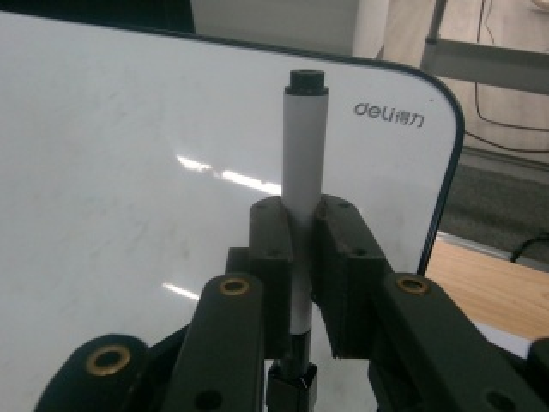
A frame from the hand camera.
What depth would a depth sensor at the camera report for the white marker at (302, 155)? Round it.
0.09m
Pixel (421, 30) — depth? Round it.
2.42m
What depth would a depth sensor at the camera report for pixel (484, 30)? Round it.
1.97m
What's the spatial distance between the white marker at (302, 155) and pixel (404, 91)? Round it.
0.09m
Estimate how far from the lens pixel (23, 109) is. Round it.
0.22m
What's the distance between pixel (421, 30) and pixel (472, 285)? Round it.
2.51m
